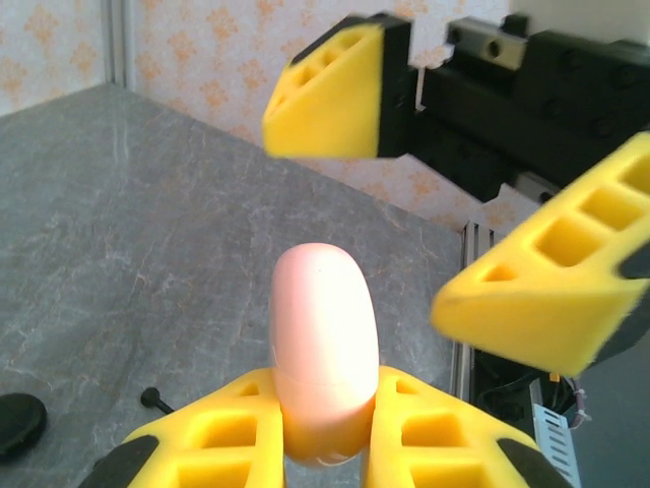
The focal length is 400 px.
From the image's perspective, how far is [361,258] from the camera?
56.2 cm

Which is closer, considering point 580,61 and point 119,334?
point 580,61

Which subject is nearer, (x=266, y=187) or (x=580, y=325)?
(x=580, y=325)

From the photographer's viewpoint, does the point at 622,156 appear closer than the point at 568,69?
Yes

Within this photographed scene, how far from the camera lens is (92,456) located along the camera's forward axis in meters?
0.298

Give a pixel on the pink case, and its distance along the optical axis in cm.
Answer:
[323,337], 7.1 cm

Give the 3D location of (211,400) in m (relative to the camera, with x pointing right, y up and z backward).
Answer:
(-0.020, -0.028, -0.072)

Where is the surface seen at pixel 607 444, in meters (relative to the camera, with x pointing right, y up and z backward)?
(0.323, -0.224, -0.445)

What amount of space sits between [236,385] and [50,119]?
2.258 feet

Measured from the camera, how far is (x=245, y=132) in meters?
0.770

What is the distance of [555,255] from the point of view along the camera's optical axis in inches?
3.56

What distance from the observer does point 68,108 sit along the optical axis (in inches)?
24.99

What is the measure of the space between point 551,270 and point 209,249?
0.451 meters

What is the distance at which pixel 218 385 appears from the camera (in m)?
0.368

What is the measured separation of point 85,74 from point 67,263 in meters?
0.470

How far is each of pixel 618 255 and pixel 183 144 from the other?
2.161 ft

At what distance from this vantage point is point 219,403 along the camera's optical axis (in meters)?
0.071

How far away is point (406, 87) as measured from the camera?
0.177 metres
